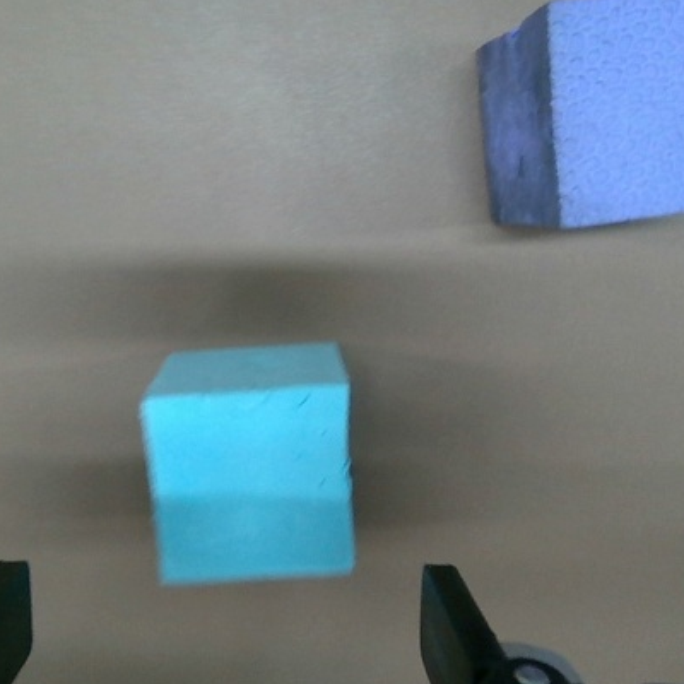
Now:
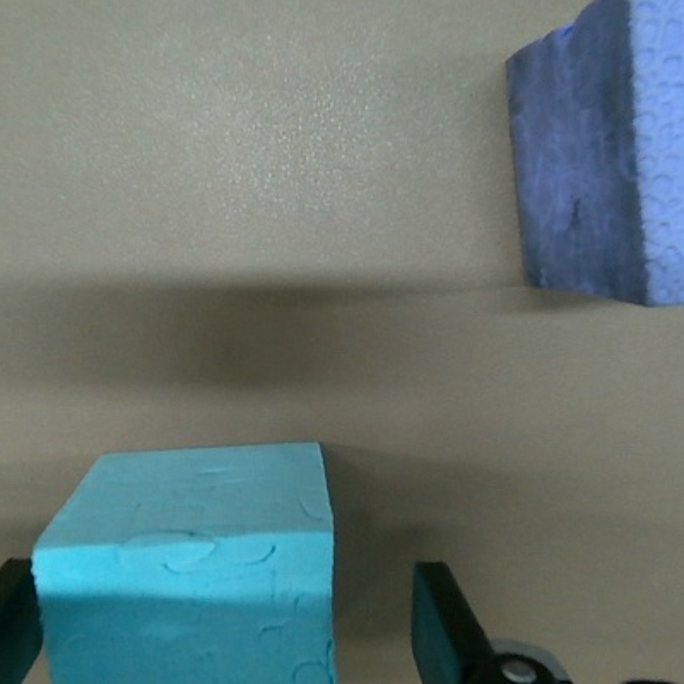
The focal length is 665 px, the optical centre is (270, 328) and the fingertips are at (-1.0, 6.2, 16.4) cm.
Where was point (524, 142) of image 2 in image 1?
[488, 113]
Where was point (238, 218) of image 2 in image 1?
[274, 171]
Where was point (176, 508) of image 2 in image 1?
[237, 376]
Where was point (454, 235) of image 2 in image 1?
[437, 183]
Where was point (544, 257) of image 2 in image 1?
[502, 199]
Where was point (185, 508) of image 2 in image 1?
[243, 376]
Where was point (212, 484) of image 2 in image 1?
[259, 366]
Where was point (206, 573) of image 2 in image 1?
[261, 414]
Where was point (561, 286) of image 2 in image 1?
[513, 220]
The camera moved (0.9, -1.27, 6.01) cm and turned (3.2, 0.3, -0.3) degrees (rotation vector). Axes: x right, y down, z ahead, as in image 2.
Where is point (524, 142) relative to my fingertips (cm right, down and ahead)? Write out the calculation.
Match in image 1: (488, 113)
Lens distortion: small
Corrected for the turn = (488, 113) rotated by (-3.2, -0.3, 0.3) degrees = (482, 155)
Disparity in x = 482 - 524 = -42 px
Pixels from centre = 482 - 270 = 212 px
Depth = (focal length * move right - pixels from centre * move ahead) / disparity = (665 * 0.9 - 212 * 6.01) / (-42) = (598.5 - 1274.12) / (-42) = -675.62 / (-42) = 16.1 cm
Right of the camera = (x - centre x) * depth / focal length = (524 - 270) * 16.1 / 665 = 6.1 cm
Down from the camera = (y - centre y) * depth / focal length = (142 - 328) * 16.1 / 665 = -4.5 cm
Offset = (right, down, depth) - fingertips = (6.1, -4.5, 16.1) - (-1.0, 6.2, 16.4) = (7.1, -10.7, -0.3) cm
Between the fingers? no
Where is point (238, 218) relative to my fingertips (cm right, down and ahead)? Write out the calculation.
Match in image 1: (274, 171)
Lens distortion: small
Corrected for the turn = (274, 171) rotated by (-3.2, -0.3, 0.3) degrees = (271, 210)
Disparity in x = 271 - 238 = 33 px
Pixels from centre = 271 - 270 = 1 px
Depth = (focal length * move right - pixels from centre * move ahead) / disparity = (665 * 0.9 - 1 * 6.01) / 33 = (598.5 - 6.01) / 33 = 592.49 / 33 = 18.0 cm
Right of the camera = (x - centre x) * depth / focal length = (238 - 270) * 18.0 / 665 = -0.9 cm
Down from the camera = (y - centre y) * depth / focal length = (218 - 328) * 18.0 / 665 = -3.0 cm
Offset = (right, down, depth) - fingertips = (-0.9, -3.0, 18.0) - (-1.0, 6.2, 16.4) = (0.1, -9.2, 1.6) cm
Between the fingers? no
